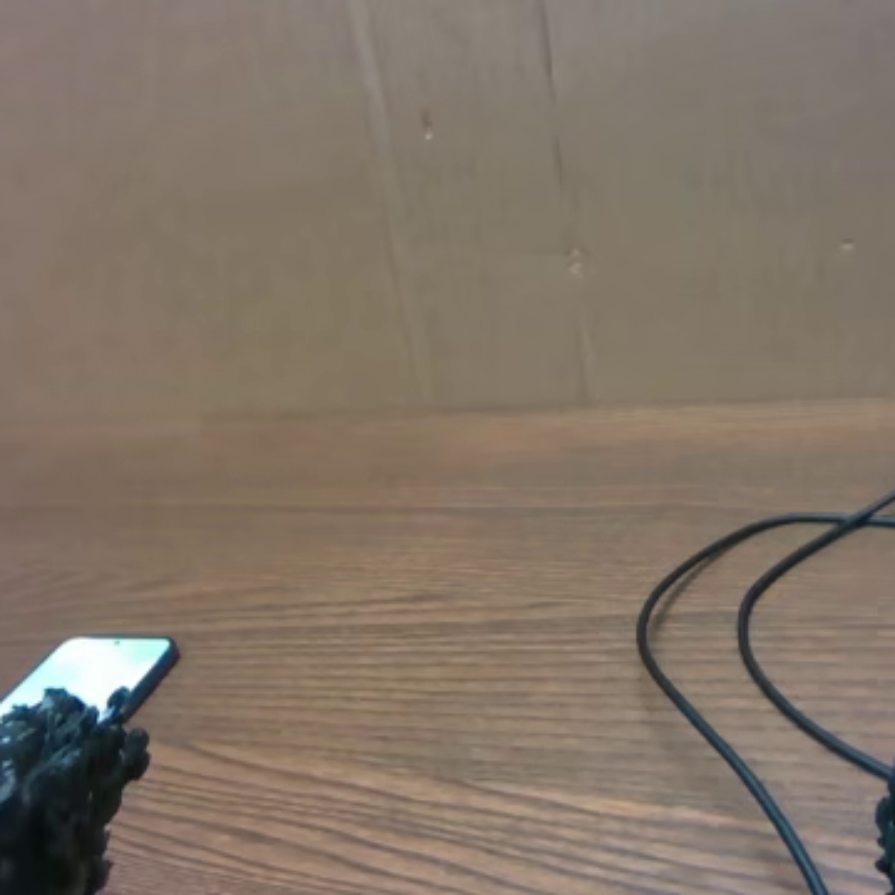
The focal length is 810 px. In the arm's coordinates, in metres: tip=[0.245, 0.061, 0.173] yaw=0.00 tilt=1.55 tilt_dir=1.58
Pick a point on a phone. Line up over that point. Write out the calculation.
Phone: at (90, 667)
Going straight down, the gripper lands: below the image
Error right in the image ≈ -0.254 m
Error up in the image ≈ 0.255 m
Image right, in the arm's axes = (cos(yaw), sin(yaw)) = (cos(0.00), sin(0.00)) = (1.000, 0.000)
Image up, in the arm's axes = (-sin(yaw), cos(yaw)) = (0.000, 1.000)
Move = error right × image right + error up × image up = -0.254 × (1.000, 0.000) + 0.255 × (0.000, 1.000) = (-0.254, 0.255) m
Target = tip + move = (0.245, 0.061) + (-0.254, 0.255) = (-0.009, 0.316) m
Distance to move = √((-0.254)² + 0.255²) = 0.360 m
Lined up to begin with (within 0.02 m)? 0.360 ≥ 0.02, so no
